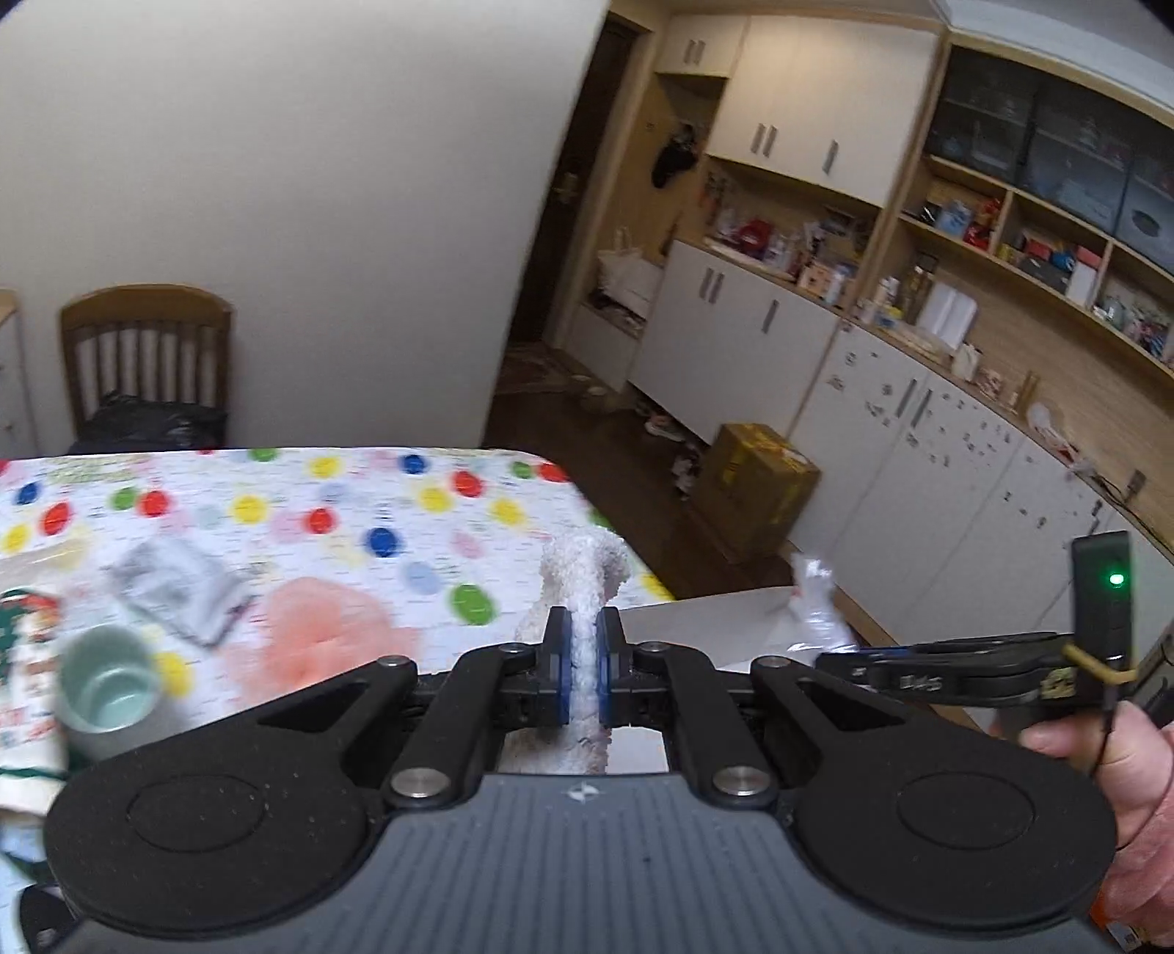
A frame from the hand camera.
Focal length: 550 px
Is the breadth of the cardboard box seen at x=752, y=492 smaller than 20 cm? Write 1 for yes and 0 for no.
0
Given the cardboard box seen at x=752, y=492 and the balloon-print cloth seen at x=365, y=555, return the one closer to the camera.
The balloon-print cloth
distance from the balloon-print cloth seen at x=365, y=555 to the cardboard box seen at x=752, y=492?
161.6 cm
